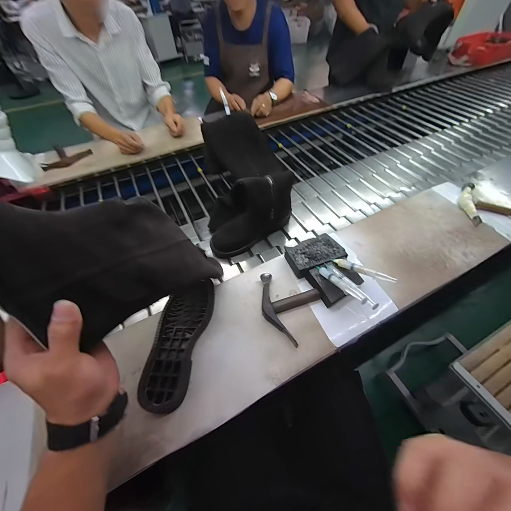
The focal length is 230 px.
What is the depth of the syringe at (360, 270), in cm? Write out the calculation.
Endpoints: (333, 259), (396, 281)
Actual size ≈ 14.6 cm
Apparent size = sqrt((396 - 333)^2 + (281 - 259)^2) = 67 px
Distance from the camera = focal length * actual size / apparent size = 230 * 14.6 / 67 = 50.1 cm
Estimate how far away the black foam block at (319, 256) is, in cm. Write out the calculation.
Endpoints: (289, 266), (339, 243)
Actual size ≈ 13.4 cm
Apparent size = sqrt((339 - 289)^2 + (266 - 243)^2) = 55 px
Distance from the camera = focal length * actual size / apparent size = 230 * 13.4 / 55 = 56.0 cm
